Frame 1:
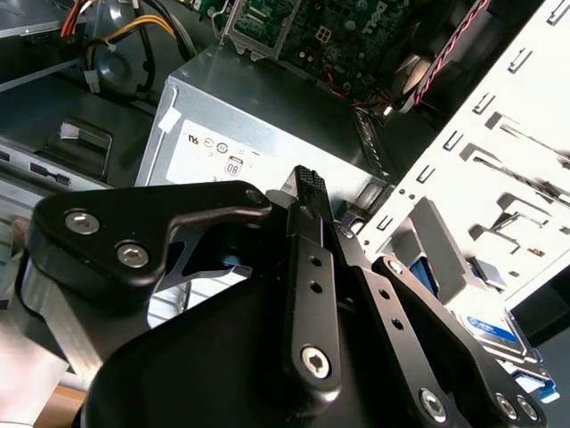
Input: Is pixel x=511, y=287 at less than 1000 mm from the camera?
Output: Yes
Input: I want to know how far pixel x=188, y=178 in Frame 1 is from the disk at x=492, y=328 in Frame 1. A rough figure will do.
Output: 322 mm
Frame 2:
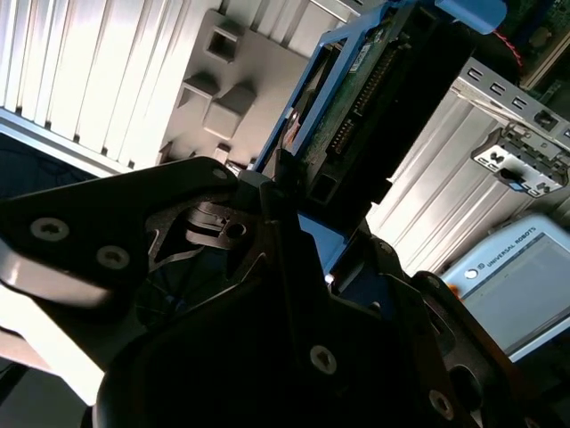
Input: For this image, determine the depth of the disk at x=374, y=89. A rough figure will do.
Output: 118 mm
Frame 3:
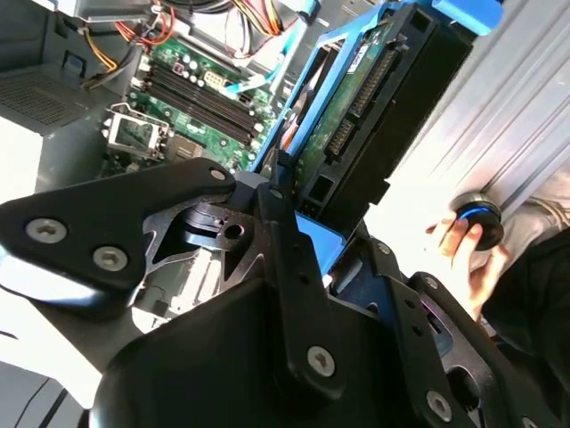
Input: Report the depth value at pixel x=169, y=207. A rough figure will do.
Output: 91 mm
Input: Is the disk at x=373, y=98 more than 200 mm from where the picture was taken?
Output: No
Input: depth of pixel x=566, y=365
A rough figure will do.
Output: 613 mm
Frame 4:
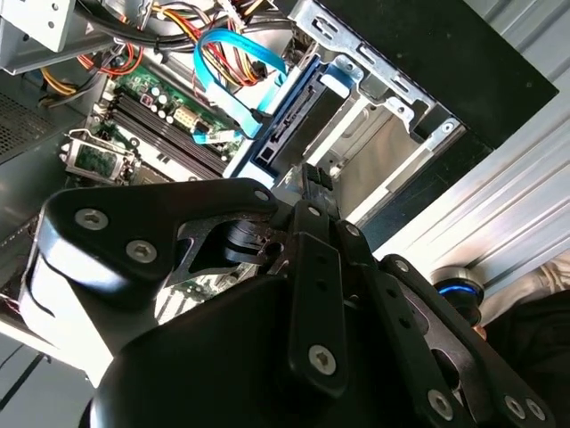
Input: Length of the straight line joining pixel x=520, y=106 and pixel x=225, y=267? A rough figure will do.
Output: 153 mm
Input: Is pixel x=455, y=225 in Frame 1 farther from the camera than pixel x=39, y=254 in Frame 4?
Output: Yes
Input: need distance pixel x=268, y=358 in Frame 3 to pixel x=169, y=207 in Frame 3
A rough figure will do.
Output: 46 mm
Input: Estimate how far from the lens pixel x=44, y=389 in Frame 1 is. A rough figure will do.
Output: 383 mm
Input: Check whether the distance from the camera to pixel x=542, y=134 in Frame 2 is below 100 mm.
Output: No
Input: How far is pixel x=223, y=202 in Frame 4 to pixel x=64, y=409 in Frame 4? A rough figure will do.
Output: 1541 mm
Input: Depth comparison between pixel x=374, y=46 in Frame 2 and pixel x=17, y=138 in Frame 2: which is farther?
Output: Pixel x=17, y=138 in Frame 2
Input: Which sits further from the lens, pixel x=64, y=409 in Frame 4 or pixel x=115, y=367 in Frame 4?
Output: Pixel x=64, y=409 in Frame 4
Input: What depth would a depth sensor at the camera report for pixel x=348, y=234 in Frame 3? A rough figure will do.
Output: 131 mm
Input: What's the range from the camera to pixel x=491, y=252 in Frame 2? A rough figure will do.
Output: 497 mm
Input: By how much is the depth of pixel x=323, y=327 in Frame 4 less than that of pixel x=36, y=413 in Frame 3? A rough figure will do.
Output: 1064 mm
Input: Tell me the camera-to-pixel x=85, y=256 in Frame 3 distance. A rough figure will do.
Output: 66 mm
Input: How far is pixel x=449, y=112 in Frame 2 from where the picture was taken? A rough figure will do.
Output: 445 mm
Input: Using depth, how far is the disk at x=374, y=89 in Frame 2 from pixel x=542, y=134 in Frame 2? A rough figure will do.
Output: 246 mm
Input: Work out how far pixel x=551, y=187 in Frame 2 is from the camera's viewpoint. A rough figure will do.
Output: 344 mm
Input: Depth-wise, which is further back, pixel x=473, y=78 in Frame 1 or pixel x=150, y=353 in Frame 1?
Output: Pixel x=473, y=78 in Frame 1
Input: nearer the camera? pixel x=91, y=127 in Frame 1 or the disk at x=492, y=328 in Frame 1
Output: Pixel x=91, y=127 in Frame 1
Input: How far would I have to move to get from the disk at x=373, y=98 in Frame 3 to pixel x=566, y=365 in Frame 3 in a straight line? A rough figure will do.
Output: 746 mm
